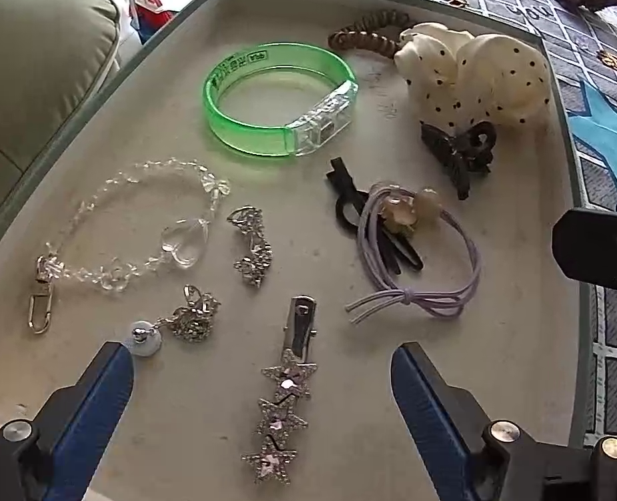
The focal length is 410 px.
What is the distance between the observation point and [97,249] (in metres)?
0.154

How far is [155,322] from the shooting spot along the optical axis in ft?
0.462

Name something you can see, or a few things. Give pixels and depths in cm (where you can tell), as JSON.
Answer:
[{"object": "shallow grey tray", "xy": [584, 317], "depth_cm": 11.6}, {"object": "purple hair tie", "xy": [417, 250]}, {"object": "crystal bracelet", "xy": [124, 237]}, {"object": "polka-dot scrunchie", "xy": [477, 77], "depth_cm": 16.3}, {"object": "green bangle", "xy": [277, 103]}, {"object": "star hair clip", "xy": [281, 423], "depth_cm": 12.6}]

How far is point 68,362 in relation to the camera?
0.432 feet

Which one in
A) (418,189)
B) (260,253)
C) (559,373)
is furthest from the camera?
(418,189)

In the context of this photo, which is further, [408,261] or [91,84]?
[91,84]

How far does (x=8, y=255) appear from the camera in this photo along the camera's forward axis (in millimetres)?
128

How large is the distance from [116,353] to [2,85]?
0.418m

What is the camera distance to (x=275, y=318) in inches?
5.68

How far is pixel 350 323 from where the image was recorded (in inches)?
5.69

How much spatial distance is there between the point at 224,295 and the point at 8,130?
36.6 cm

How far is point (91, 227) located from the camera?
159 millimetres

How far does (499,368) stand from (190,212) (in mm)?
137

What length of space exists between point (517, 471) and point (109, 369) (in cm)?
9.5

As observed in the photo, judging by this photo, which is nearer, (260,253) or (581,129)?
(260,253)

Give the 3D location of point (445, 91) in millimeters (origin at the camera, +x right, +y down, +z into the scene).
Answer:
(64, -71, 170)

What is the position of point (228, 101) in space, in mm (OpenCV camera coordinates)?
(-40, -76, 199)

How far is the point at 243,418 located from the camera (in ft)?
0.416
